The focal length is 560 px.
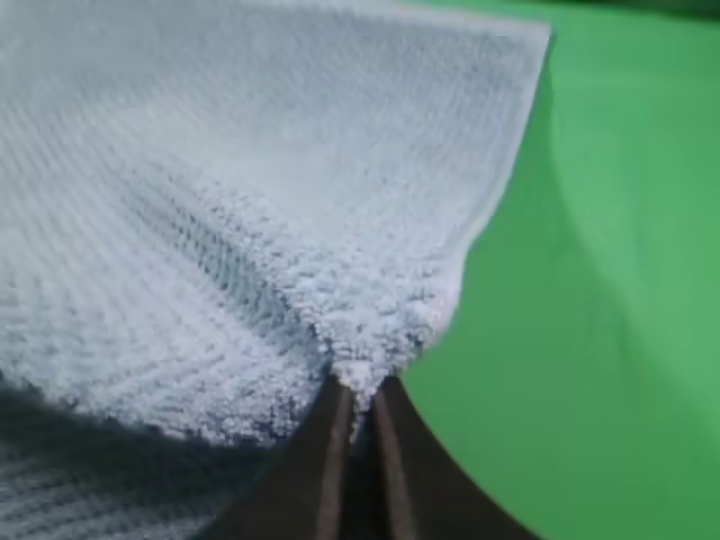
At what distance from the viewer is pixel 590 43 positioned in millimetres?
357

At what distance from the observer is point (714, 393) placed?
0.272 meters

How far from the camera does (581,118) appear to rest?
33.7cm

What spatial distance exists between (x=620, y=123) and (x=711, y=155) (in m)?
0.052

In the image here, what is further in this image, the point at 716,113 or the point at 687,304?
the point at 716,113

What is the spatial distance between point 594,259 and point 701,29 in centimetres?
17.5

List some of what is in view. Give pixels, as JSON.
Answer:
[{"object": "towel", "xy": [225, 191]}]

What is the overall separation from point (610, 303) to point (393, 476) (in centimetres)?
24.5

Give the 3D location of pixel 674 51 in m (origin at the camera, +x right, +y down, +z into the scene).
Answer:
(0.196, -0.128, 0.347)

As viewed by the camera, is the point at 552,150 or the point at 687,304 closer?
the point at 687,304

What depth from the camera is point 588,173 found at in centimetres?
32.3

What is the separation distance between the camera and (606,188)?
0.319 m

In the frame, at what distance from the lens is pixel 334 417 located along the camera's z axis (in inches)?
3.84

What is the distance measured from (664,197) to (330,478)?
298 mm

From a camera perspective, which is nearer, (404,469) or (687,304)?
(404,469)

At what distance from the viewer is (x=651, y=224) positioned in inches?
12.13

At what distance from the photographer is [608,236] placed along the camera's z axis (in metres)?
0.308

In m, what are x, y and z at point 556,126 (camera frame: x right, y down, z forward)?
(0.119, -0.078, 0.336)
